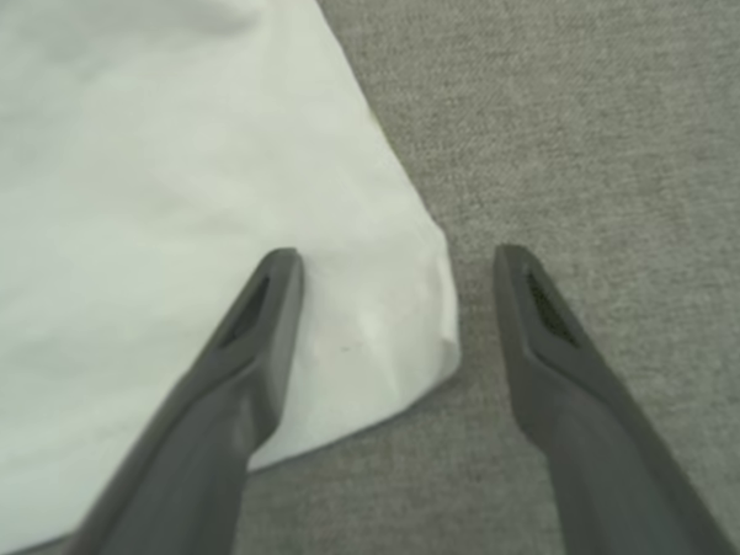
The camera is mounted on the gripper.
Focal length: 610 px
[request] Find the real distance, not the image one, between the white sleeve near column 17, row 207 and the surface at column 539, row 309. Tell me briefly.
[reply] Around 0.088 m, point to point.
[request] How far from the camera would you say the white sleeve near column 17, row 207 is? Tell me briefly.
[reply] 0.102 m or so.
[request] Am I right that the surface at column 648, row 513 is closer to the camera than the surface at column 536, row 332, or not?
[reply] yes
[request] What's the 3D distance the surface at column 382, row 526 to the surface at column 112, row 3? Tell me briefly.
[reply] ~0.098 m
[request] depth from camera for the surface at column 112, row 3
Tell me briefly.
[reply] The camera is 0.102 m from the surface at column 112, row 3.
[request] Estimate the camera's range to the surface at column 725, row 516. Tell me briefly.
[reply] About 0.093 m from the camera.
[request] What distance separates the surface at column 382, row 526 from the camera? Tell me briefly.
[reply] 0.095 m.
